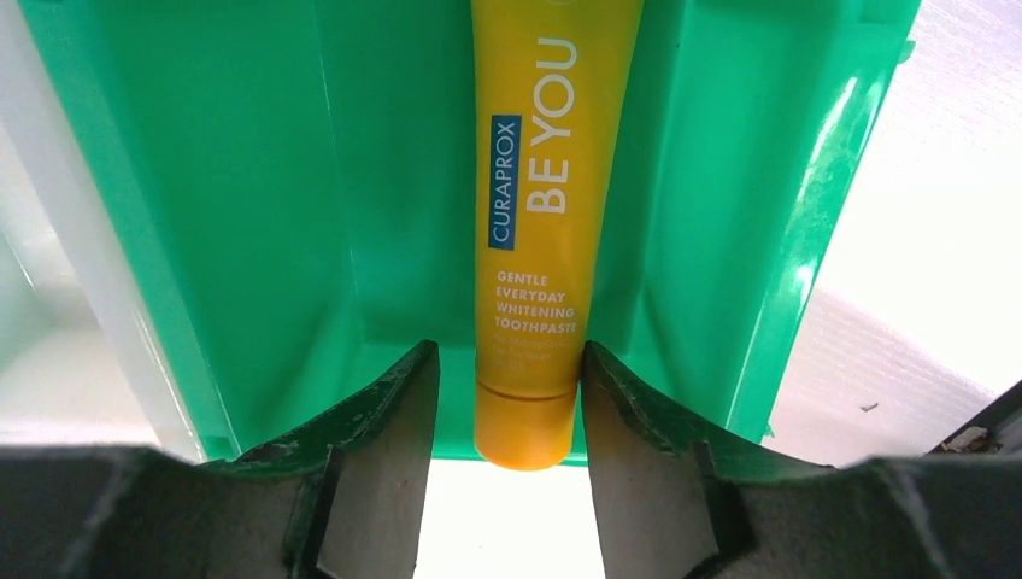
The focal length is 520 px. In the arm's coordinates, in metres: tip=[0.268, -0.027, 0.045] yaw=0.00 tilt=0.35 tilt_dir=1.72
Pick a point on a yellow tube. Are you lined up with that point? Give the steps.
Yellow tube: pixel (554, 45)
Going straight down, the gripper lands at: (509, 348)
Gap right in the image: about 0.009 m
Gap up in the image: about 0.081 m
Image right, in the arm's axes = (cos(yaw), sin(yaw)) = (cos(0.00), sin(0.00)) = (1.000, 0.000)
Image up, in the arm's axes = (-sin(yaw), cos(yaw)) = (0.000, 1.000)
Move = gap right * image right + gap up * image up = 0.009 * (1.000, 0.000) + 0.081 * (0.000, 1.000) = (0.009, 0.081) m
New position = tip + move = (0.268, -0.027) + (0.009, 0.081) = (0.277, 0.054) m
Distance to move = sqrt(0.009^2 + 0.081^2) = 0.081 m
Lined up (within 0.02 m)? 0.081 >= 0.02, so no
